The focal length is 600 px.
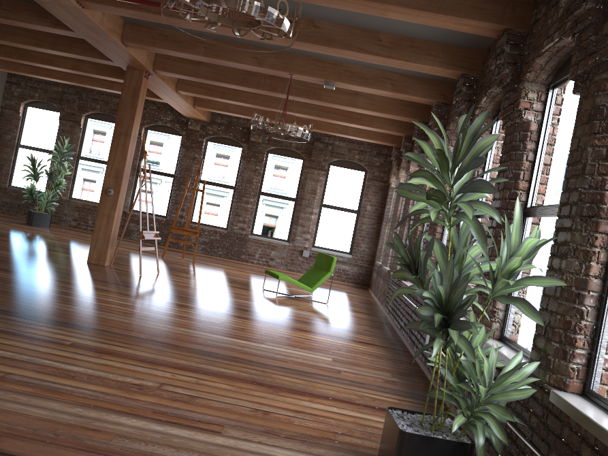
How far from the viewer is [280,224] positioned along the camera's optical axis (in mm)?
14223

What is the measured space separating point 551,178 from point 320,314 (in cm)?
500

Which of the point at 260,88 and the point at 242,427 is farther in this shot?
the point at 260,88

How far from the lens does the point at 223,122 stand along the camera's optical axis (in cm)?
1404

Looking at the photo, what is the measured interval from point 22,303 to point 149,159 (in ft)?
29.2

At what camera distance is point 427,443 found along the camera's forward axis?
10.7 feet

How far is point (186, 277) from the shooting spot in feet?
32.5

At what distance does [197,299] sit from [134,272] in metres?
1.76

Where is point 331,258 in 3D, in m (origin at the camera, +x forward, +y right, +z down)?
(9.99, 0.46, 0.51)

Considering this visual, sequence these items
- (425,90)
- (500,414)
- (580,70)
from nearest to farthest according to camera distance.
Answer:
(500,414), (580,70), (425,90)

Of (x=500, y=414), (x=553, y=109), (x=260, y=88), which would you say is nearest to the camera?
(x=500, y=414)

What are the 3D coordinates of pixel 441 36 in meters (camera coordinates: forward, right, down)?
(6.02, 1.39, -1.93)

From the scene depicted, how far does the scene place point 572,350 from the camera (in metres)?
3.21

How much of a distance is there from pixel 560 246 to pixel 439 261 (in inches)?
26.8

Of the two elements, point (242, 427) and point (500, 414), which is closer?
point (500, 414)

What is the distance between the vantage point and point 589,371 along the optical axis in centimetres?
315

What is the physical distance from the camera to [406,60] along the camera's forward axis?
622cm

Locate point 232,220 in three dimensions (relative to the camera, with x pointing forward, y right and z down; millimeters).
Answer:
(14127, -1673, -185)

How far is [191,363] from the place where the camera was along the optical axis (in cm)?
488

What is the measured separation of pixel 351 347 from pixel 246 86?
177 inches

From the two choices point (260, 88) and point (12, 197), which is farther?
point (12, 197)

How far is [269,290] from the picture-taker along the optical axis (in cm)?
1019

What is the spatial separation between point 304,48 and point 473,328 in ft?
13.8
